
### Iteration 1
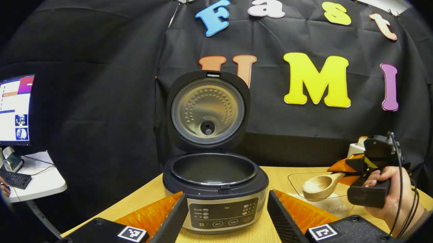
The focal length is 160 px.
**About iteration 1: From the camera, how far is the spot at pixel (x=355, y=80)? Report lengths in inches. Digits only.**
19.9


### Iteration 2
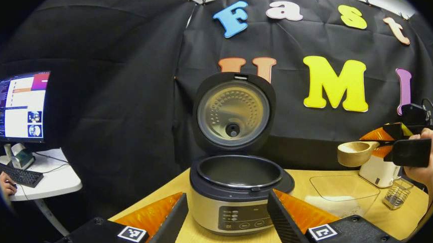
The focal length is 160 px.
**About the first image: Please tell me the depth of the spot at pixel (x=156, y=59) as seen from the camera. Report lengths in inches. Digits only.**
35.2

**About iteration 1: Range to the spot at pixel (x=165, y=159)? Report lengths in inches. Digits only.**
35.4

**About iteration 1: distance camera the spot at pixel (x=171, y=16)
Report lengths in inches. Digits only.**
36.4

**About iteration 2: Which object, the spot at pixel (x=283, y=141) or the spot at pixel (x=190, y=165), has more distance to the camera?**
spot at pixel (x=190, y=165)

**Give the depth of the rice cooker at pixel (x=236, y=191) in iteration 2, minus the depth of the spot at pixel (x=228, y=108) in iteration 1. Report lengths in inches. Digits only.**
-7.3

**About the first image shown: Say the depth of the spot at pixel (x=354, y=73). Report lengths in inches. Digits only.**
19.9

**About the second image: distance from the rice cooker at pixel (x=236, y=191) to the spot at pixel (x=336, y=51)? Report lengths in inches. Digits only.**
32.4

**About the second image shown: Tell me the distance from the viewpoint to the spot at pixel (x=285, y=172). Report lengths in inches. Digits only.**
12.4

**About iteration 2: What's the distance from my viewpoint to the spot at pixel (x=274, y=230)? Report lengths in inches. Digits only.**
10.0

